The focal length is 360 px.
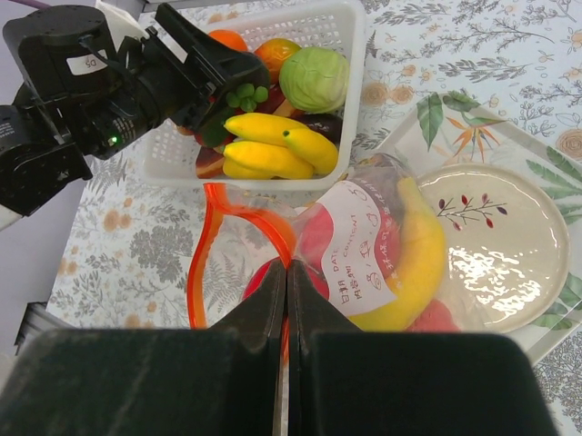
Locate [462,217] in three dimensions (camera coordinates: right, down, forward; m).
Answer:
(0.211, -0.005, 0.439)

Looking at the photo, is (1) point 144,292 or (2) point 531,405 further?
(1) point 144,292

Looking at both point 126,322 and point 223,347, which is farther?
point 126,322

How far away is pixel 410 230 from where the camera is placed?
0.231 m

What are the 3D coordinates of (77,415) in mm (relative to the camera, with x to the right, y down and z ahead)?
(-18, 16, 29)

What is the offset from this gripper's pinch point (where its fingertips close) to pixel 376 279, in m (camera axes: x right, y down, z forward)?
(0.047, 0.012, 0.045)

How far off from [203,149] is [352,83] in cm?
28.8

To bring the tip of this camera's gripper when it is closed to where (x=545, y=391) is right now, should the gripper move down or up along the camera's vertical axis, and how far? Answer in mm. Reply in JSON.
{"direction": "down", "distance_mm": 166}

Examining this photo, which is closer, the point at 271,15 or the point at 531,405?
the point at 531,405

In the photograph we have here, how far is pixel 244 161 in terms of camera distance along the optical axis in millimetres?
401

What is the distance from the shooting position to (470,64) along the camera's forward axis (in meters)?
0.484

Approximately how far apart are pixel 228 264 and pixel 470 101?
0.424m

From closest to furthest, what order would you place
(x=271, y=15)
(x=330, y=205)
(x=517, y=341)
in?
(x=330, y=205) → (x=517, y=341) → (x=271, y=15)

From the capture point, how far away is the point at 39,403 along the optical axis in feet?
0.098

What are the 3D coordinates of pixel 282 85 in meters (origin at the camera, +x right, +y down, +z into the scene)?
(-0.012, -0.185, 0.483)

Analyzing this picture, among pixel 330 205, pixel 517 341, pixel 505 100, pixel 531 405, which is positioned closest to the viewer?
pixel 531 405

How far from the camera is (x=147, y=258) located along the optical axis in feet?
2.180

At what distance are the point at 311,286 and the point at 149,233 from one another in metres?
0.627

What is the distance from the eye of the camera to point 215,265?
0.598 metres

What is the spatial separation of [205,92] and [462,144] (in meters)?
0.328

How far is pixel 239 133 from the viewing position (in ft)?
1.306

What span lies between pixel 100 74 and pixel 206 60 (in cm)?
10.7

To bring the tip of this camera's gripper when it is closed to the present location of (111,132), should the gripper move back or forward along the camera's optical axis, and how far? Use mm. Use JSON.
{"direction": "forward", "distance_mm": 163}

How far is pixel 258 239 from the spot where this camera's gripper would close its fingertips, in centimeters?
42.4

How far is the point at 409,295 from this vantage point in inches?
8.62

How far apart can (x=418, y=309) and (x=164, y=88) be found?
30.6 centimetres

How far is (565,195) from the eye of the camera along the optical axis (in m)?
0.406
